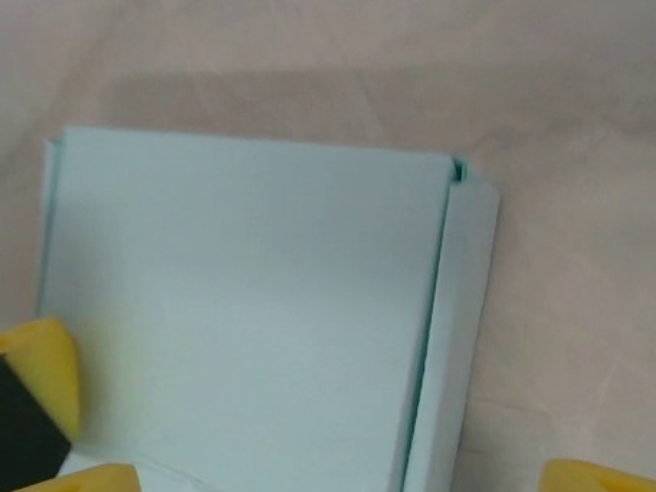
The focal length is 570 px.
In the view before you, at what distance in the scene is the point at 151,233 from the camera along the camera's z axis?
0.179m

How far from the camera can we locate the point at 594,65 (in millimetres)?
164

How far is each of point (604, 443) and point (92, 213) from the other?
0.176 meters

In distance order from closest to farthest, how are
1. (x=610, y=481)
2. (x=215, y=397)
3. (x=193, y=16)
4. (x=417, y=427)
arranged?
1. (x=610, y=481)
2. (x=417, y=427)
3. (x=215, y=397)
4. (x=193, y=16)

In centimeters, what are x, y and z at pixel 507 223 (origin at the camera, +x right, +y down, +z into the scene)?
(5.5, -0.7, 17.4)

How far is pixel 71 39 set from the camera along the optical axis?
259 mm

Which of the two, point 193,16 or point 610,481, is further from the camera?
point 193,16

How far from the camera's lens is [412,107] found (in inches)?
7.40

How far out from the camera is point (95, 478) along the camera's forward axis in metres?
0.081

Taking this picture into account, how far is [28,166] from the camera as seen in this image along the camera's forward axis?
0.271 meters

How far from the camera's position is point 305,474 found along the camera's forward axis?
0.151 m

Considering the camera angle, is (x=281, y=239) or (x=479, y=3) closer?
(x=281, y=239)

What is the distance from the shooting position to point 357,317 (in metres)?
0.146

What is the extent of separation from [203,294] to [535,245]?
101 mm

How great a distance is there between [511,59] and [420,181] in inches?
2.46

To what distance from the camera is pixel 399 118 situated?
0.190m

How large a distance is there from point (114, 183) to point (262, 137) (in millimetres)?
56

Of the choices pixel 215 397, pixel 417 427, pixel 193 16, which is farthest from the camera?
pixel 193 16

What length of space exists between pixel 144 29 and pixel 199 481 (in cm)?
18.1

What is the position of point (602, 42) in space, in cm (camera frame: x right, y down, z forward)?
(7.8, -5.8, 16.3)

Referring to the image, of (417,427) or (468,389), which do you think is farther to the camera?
(468,389)

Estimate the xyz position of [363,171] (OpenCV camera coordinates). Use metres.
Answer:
(0.009, -0.019, 0.147)

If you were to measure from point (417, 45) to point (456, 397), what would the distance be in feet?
0.369
